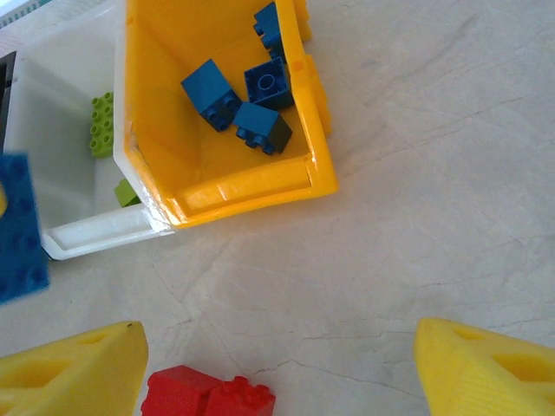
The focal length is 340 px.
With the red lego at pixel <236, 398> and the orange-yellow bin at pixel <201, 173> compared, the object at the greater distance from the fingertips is the orange-yellow bin.
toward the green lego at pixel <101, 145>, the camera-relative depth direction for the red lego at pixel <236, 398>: farther
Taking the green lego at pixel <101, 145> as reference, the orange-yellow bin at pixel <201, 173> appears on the right side in the photo.
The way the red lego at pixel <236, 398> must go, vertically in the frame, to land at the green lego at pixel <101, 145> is up.
